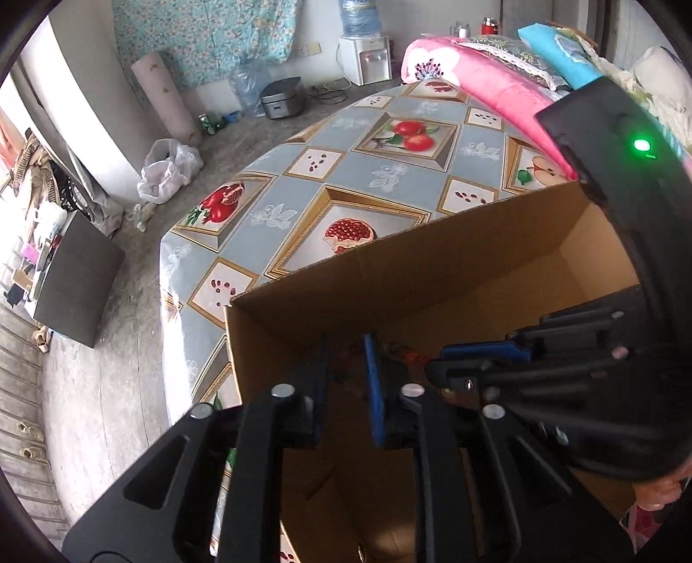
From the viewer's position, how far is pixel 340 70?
155.0cm

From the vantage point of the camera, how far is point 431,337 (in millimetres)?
211

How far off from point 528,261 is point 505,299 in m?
0.05

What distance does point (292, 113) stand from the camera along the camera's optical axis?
1341mm

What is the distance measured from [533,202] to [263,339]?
0.19 metres

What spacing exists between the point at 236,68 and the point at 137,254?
127.8 centimetres

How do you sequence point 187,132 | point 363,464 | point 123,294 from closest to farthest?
1. point 363,464
2. point 123,294
3. point 187,132

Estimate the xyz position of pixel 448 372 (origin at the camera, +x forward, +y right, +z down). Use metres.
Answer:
(0.129, 0.054, 0.052)

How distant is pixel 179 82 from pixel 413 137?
1.84 meters

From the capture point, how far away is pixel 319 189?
1.038ft

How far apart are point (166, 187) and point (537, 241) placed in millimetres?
1524

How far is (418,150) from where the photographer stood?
0.33m

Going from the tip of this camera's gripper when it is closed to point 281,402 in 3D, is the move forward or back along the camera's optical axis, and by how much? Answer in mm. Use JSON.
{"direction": "back", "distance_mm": 61}

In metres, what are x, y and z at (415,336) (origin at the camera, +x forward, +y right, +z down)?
(0.214, 0.057, 0.051)

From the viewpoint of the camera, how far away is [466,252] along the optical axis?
6.54 inches

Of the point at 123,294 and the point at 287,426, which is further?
the point at 123,294

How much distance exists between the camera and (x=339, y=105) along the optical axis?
1.39 m

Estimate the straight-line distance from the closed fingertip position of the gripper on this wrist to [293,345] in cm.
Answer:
7.5

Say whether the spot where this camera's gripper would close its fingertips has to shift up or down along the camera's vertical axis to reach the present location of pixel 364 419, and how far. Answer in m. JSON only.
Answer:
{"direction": "down", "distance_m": 0.078}

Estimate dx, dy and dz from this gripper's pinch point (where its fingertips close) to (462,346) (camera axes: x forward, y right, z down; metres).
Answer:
(0.012, 0.068, 0.007)

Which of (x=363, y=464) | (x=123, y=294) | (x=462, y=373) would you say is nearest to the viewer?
(x=462, y=373)

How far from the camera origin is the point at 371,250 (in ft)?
0.45

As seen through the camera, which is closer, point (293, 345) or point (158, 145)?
point (293, 345)

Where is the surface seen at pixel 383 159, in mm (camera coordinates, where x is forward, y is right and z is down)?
(330, 49, -156)

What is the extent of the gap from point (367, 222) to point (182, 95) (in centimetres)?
192.1

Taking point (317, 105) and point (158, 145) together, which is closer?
point (158, 145)

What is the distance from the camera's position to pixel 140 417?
0.65 m
